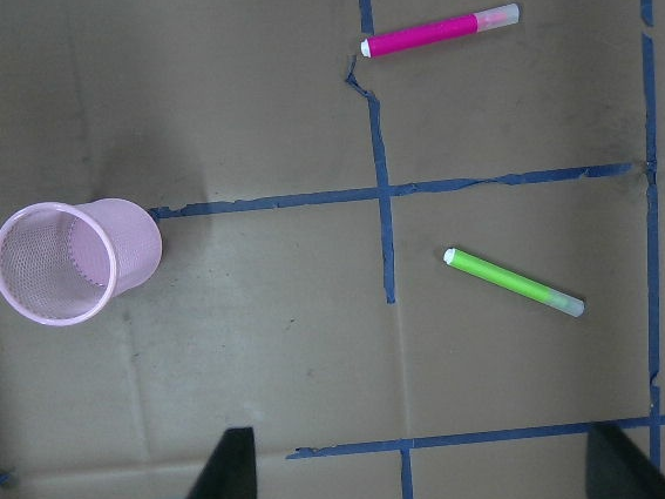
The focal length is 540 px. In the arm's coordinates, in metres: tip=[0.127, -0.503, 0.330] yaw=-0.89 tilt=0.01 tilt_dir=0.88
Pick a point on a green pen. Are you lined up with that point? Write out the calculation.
Green pen: pixel (457, 258)
Going straight down, the gripper lands at: (393, 274)
Offset right in the picture ≈ 0.057 m
Offset up in the picture ≈ 0.014 m
Picture right, in the arm's axes = (cos(yaw), sin(yaw)) = (cos(-0.89), sin(-0.89)) = (0.629, -0.777)
Picture up, in the arm's axes = (-sin(yaw), cos(yaw)) = (0.777, 0.629)
Move = offset right × picture right + offset up × picture up = 0.057 × (0.629, -0.777) + 0.014 × (0.777, 0.629) = (0.047, -0.035) m
Goal = tip + move = (0.127, -0.503) + (0.047, -0.035) = (0.174, -0.538) m
Length of the move = √(0.047² + (-0.035)²) = 0.059 m
Lined up (within 0.02 m)? 0.059 ≥ 0.02, so no
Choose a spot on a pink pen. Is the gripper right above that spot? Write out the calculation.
Pink pen: pixel (377, 46)
Going straight down, the gripper lands at: (393, 274)
Offset right in the picture ≈ -0.012 m
Offset up in the picture ≈ 0.196 m
Picture right, in the arm's axes = (cos(yaw), sin(yaw)) = (cos(-0.89), sin(-0.89)) = (0.629, -0.777)
Picture up, in the arm's axes = (-sin(yaw), cos(yaw)) = (0.777, 0.629)
Move = offset right × picture right + offset up × picture up = -0.012 × (0.629, -0.777) + 0.196 × (0.777, 0.629) = (0.145, 0.133) m
Goal = tip + move = (0.127, -0.503) + (0.145, 0.133) = (0.272, -0.370) m
Length of the move = √(0.145² + 0.133²) = 0.197 m
Lined up (within 0.02 m)? 0.197 ≥ 0.02, so no
